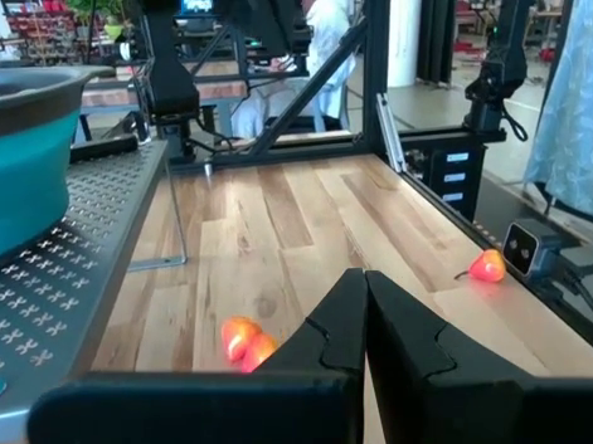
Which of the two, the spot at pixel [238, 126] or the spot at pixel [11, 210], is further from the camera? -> spot at pixel [238, 126]
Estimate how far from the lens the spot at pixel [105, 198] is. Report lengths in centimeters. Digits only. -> 29.1
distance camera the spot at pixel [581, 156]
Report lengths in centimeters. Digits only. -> 222.2
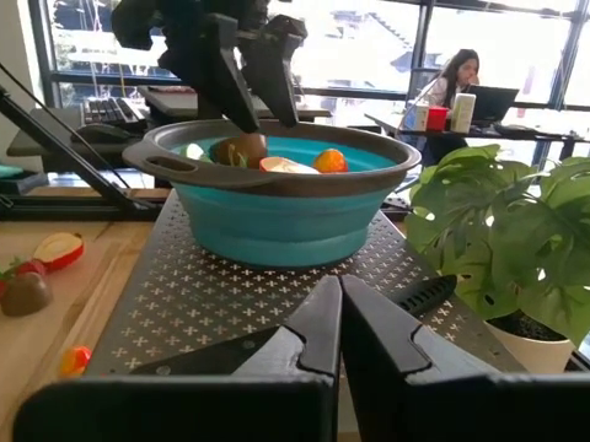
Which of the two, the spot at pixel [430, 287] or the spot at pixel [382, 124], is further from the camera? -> spot at pixel [382, 124]
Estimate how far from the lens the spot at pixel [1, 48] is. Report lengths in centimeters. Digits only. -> 300.4
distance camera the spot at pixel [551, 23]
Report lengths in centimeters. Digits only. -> 356.5
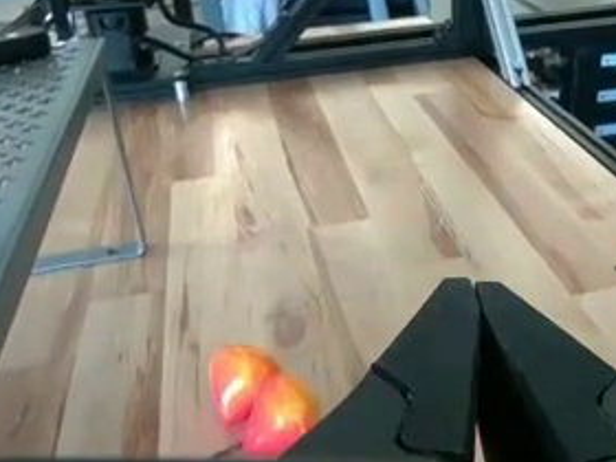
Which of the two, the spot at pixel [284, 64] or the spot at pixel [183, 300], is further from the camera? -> spot at pixel [284, 64]
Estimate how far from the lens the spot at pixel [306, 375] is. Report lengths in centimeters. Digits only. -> 35.9
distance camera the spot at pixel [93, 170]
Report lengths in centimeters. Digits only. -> 60.1
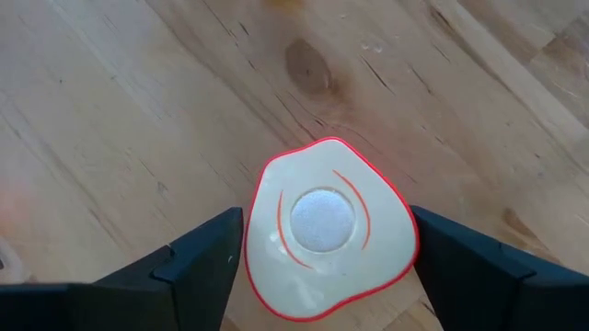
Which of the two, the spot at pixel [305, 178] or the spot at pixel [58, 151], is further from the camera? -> spot at pixel [58, 151]
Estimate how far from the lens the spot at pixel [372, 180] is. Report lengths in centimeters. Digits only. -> 9.7
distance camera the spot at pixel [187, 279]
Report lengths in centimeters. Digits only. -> 6.3
